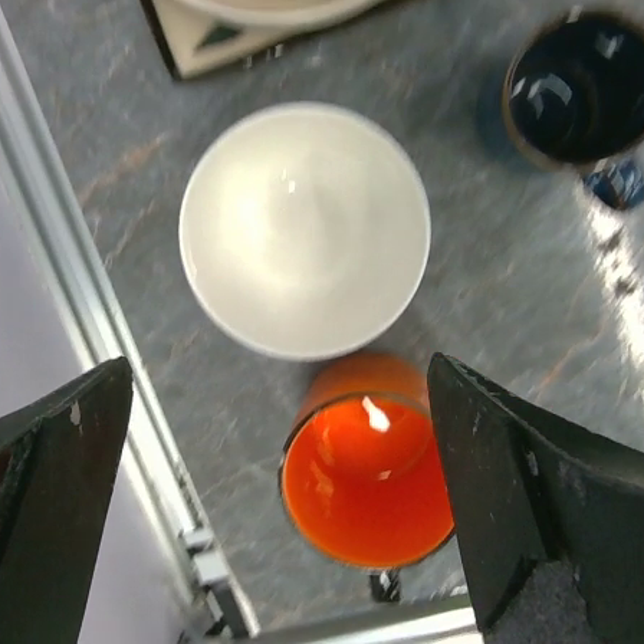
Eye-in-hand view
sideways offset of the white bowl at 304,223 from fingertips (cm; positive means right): +1.2
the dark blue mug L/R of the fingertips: right
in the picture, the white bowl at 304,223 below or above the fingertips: above
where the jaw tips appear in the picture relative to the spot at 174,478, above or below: above
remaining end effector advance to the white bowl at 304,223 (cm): 15.0
